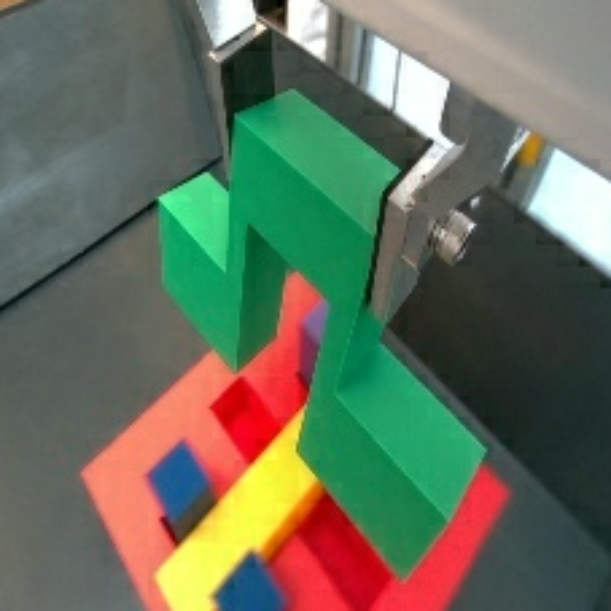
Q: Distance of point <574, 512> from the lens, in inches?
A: 14.3 inches.
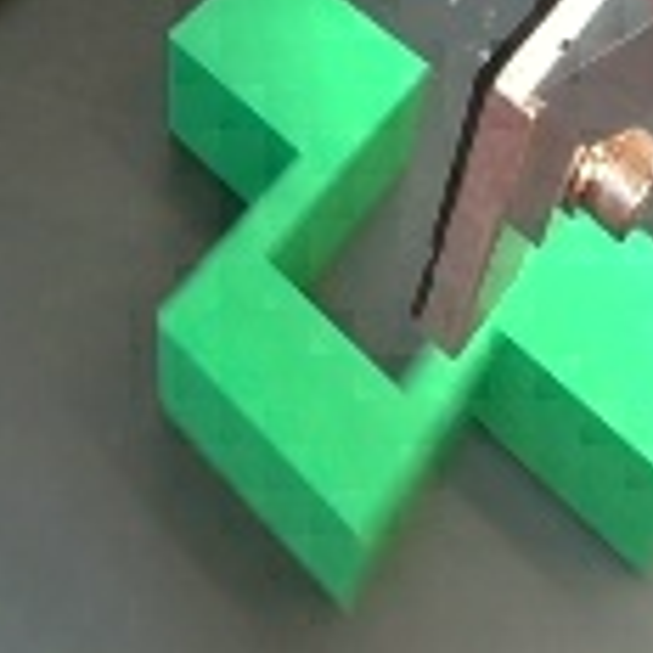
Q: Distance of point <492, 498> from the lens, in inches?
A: 9.1 inches.
